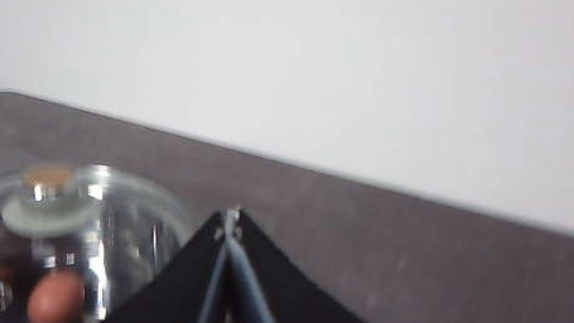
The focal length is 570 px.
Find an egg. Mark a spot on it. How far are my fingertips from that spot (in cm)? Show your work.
Where the fingertips would meet: pixel (229, 225), depth ≈ 13.4 cm
Egg: pixel (58, 294), depth ≈ 46.6 cm
Ahead = object depth - fingertip depth = 46.6 - 13.4 = 33.2 cm
Right of the fingertips ≈ -13.9 cm
Down from the fingertips ≈ 12.0 cm
Straight-line distance = sqrt(ahead^2 + right^2 + down^2) = sqrt(33.2^2 + (-13.9)^2 + 12.0^2) = 37.9 cm
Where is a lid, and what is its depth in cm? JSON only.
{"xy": [10, 269], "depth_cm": 53.3}
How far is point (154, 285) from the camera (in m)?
0.093
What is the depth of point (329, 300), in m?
0.091
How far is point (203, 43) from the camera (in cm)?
92.7
